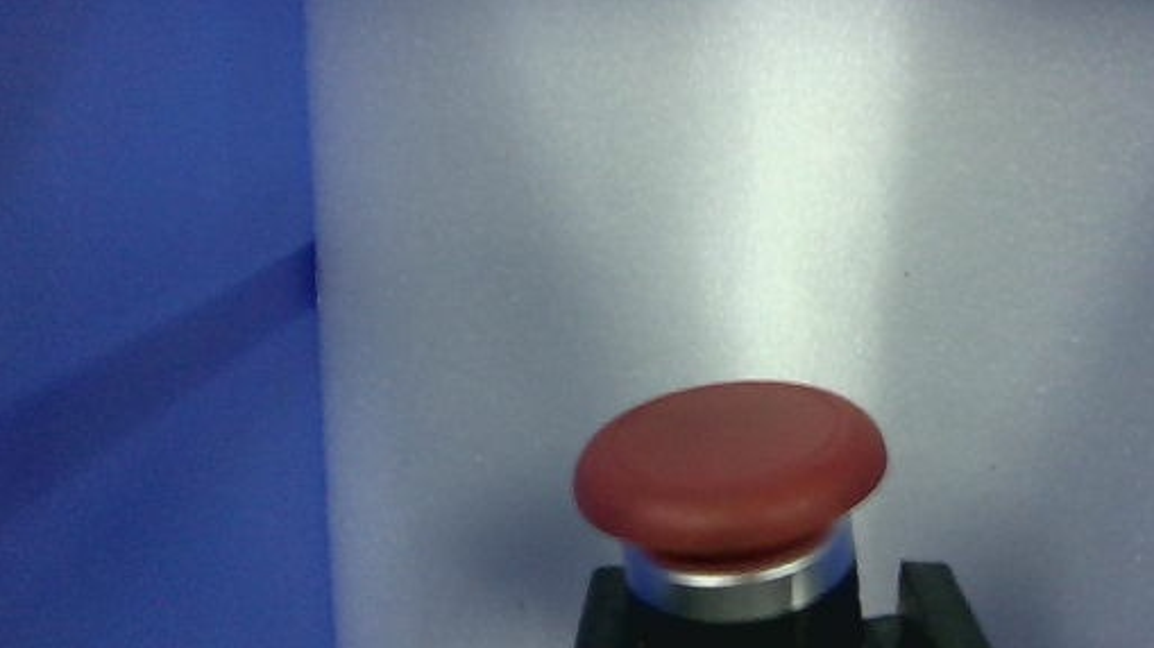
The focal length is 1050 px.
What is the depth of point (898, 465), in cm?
18.5
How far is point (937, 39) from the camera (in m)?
0.17
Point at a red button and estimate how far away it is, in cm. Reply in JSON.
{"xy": [719, 476], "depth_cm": 13.3}
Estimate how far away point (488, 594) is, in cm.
19.1
